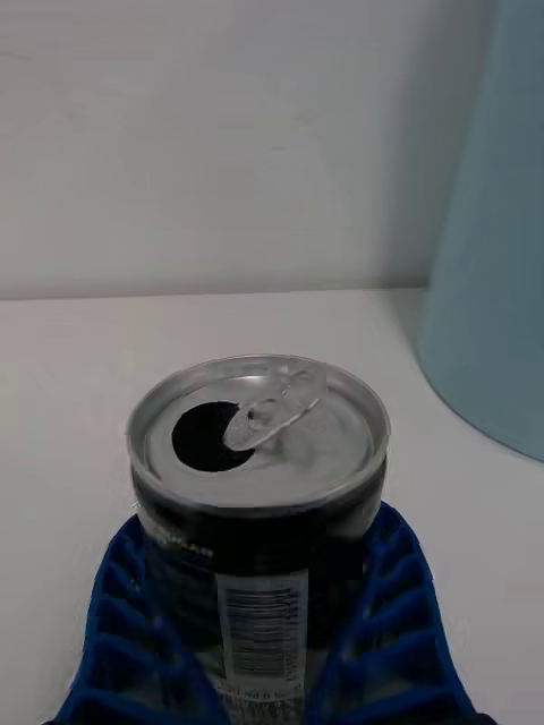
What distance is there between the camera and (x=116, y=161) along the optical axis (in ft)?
0.835

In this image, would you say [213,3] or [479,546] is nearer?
[479,546]

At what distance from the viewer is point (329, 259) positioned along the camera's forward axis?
0.299 metres

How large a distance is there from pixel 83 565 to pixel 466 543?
0.154 m

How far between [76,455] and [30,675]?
9.2cm

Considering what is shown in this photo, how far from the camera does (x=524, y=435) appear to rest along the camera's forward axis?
203 millimetres

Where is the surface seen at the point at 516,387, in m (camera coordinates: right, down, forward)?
(0.107, 0.010, 0.192)

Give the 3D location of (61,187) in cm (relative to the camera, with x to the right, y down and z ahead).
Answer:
(-12.4, -10.6, 26.4)

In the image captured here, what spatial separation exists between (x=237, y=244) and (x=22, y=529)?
0.655 ft

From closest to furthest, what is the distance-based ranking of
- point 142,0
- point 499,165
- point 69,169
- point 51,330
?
point 499,165 < point 142,0 < point 69,169 < point 51,330

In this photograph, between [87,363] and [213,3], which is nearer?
[213,3]

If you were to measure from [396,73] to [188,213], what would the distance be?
0.137 meters

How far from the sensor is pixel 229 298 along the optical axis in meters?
0.308

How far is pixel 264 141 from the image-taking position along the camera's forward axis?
0.247 m

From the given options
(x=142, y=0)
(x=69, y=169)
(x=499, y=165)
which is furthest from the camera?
(x=69, y=169)

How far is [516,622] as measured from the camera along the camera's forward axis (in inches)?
6.16

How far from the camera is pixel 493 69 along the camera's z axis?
6.14 inches

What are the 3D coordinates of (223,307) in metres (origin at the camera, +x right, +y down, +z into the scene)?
(-0.031, -0.039, 0.301)

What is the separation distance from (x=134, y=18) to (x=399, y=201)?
0.169m

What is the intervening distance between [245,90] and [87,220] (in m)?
0.124

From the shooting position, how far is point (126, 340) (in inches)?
11.00

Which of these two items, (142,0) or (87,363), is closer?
(142,0)

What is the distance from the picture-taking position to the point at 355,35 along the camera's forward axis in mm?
215
